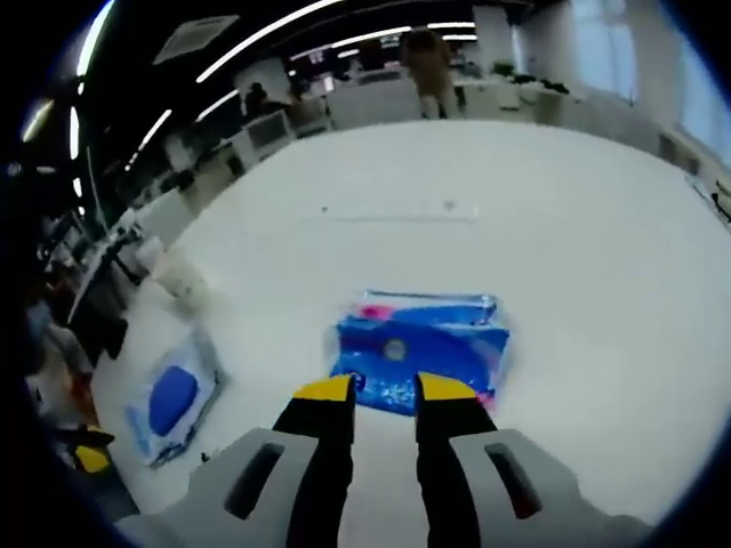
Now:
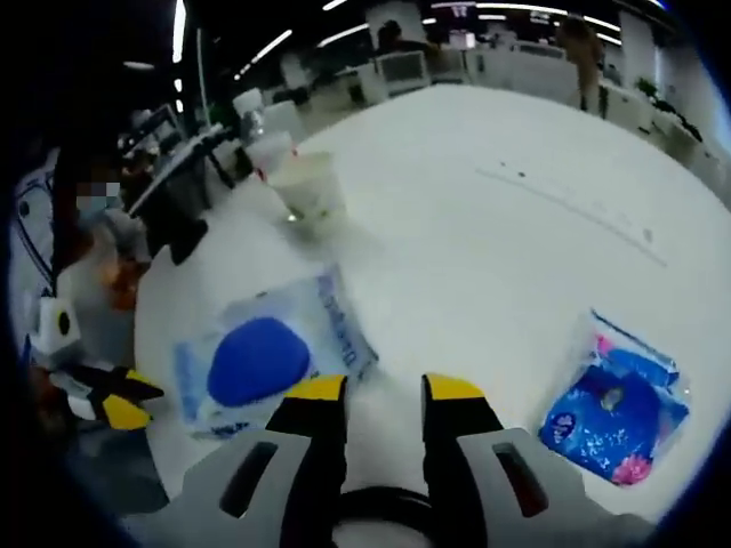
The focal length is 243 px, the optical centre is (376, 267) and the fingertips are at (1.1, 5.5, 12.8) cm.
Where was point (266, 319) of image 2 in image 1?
[172, 367]
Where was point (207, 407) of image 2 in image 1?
[153, 441]
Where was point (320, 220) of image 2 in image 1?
[188, 296]
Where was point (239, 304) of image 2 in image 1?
[155, 365]
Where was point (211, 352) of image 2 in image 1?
[147, 403]
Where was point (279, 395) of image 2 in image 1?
[186, 416]
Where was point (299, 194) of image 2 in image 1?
[169, 281]
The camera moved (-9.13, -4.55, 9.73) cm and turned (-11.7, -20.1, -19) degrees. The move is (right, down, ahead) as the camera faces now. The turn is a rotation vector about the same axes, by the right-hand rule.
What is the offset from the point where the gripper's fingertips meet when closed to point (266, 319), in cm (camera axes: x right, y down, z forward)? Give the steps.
In image 1: (172, 367)
Lens distortion: too large to triangulate
Depth ≈ 19.2 cm
Right of the camera ≈ -9.6 cm
Down from the camera ≈ 4.5 cm
Offset = (right, down, depth) - fingertips = (-9.6, 4.5, 19.2) - (1.1, 5.5, 12.8) = (-10.7, -1.0, 6.4) cm
Between the fingers? no
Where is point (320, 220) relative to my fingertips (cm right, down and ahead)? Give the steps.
In image 1: (188, 296)
Lens distortion: too large to triangulate
Depth ≈ 23.4 cm
Right of the camera ≈ -5.6 cm
Down from the camera ≈ -4.7 cm
Offset = (right, down, depth) - fingertips = (-5.6, -4.7, 23.4) - (1.1, 5.5, 12.8) = (-6.7, -10.2, 10.6) cm
Between the fingers? no
